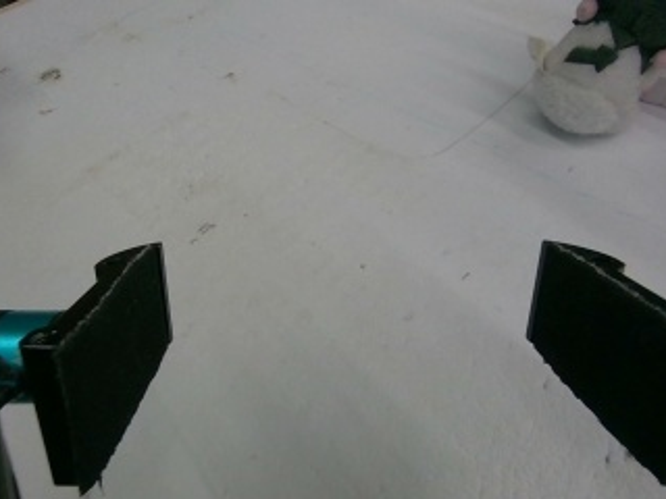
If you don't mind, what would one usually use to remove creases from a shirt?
A clothes iron
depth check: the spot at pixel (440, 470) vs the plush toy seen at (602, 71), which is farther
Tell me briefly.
My answer is the plush toy seen at (602, 71).
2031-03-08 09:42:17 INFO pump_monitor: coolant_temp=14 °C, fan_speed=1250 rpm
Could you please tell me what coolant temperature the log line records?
The log line records a coolant temperature of 14 °C.
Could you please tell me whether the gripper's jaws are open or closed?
They are wide open.
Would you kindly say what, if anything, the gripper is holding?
The gripper isn't holding anything.
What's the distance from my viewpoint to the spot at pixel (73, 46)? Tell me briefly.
Close to 37.1 centimetres.
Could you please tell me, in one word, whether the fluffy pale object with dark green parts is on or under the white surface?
On
